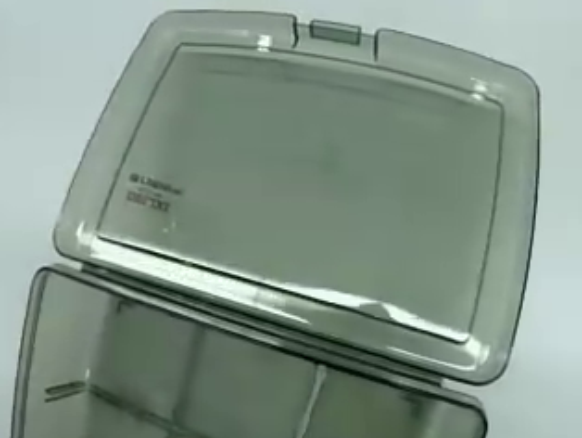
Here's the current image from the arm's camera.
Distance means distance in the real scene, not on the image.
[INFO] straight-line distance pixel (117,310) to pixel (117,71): 12.9 centimeters
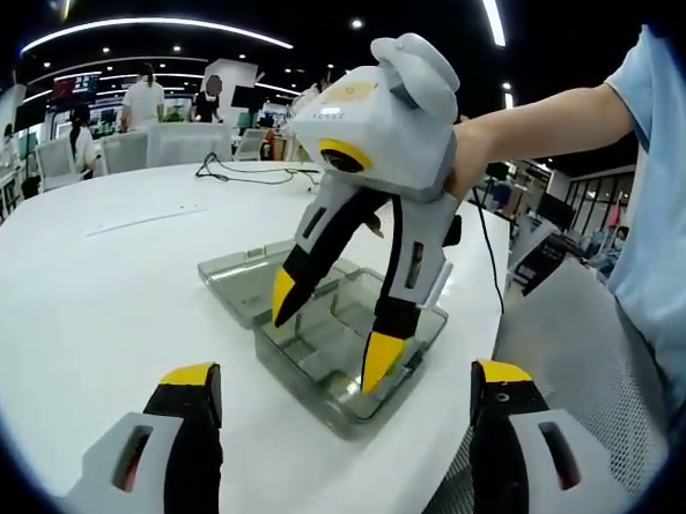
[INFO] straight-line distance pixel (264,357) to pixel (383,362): 11.6 centimeters
